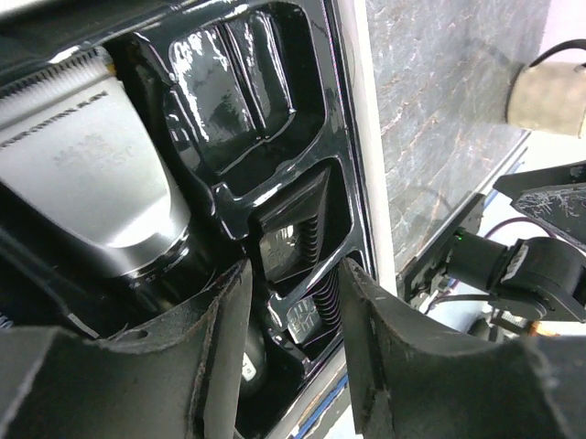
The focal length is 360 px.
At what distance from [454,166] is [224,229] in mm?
352

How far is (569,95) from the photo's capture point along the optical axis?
16.28 inches

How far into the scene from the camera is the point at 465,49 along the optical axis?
0.329m

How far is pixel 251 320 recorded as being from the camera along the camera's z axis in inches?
6.31

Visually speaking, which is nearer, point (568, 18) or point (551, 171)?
point (551, 171)

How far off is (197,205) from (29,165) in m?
0.047

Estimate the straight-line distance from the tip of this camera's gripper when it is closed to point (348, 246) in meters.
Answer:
0.046

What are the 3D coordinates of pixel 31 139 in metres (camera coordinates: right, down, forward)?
(-0.065, -0.020, 0.087)

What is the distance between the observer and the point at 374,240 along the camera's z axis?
0.198 meters

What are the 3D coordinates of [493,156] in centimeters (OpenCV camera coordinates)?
(27.3, -9.0, 49.8)

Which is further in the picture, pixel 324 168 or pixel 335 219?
pixel 335 219

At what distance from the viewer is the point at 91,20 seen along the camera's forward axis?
3.17 inches

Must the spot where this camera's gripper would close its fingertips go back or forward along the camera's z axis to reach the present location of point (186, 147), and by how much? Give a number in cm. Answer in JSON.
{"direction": "back", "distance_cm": 3.4}

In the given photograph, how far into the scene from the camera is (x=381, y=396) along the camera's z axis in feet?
0.248

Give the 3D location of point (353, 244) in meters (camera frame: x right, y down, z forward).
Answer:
(0.029, 0.013, 0.189)

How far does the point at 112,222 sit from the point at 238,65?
0.065 meters

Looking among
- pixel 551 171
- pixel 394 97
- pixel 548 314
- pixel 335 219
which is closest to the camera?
pixel 335 219

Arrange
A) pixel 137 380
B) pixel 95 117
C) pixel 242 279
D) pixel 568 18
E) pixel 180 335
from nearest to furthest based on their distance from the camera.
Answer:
1. pixel 137 380
2. pixel 180 335
3. pixel 95 117
4. pixel 242 279
5. pixel 568 18

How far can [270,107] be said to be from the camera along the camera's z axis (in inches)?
5.24

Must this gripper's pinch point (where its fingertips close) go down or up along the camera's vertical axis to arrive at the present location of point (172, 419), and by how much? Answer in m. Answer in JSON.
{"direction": "down", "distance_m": 0.016}

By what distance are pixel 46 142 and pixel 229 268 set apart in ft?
0.239

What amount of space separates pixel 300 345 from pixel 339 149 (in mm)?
114

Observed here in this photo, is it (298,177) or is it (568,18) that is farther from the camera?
(568,18)

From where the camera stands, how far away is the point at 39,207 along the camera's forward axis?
0.090 metres

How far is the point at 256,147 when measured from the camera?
0.439 feet

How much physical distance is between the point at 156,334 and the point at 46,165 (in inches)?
2.12

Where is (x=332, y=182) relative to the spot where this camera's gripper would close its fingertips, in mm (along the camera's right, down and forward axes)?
(18, -36, 16)
